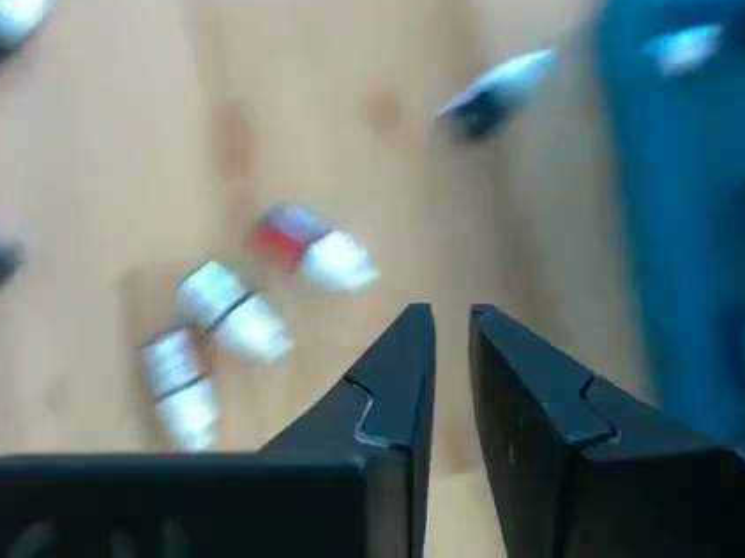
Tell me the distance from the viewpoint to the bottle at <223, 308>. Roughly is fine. 23 cm
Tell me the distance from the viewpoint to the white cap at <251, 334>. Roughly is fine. 23 cm
